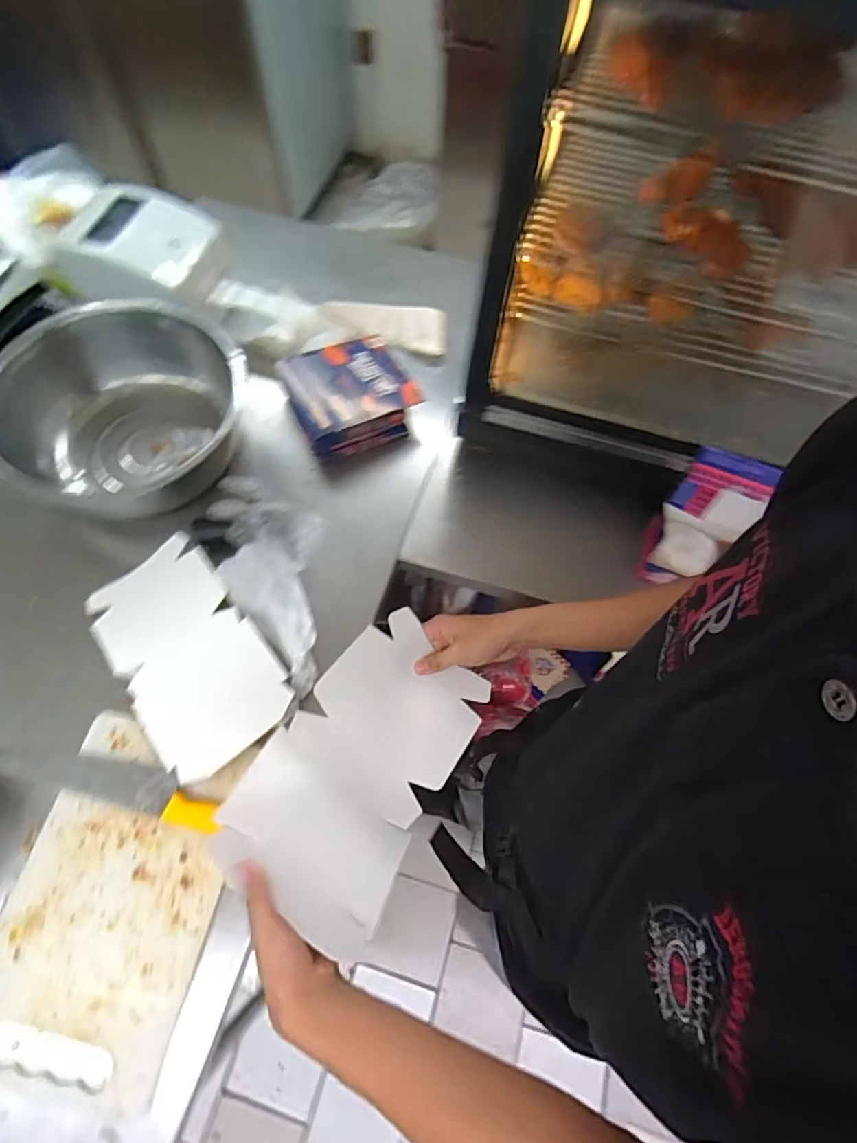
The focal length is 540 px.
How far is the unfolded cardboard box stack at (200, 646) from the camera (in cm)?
72.8
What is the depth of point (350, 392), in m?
0.89
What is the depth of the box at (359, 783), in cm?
55.4
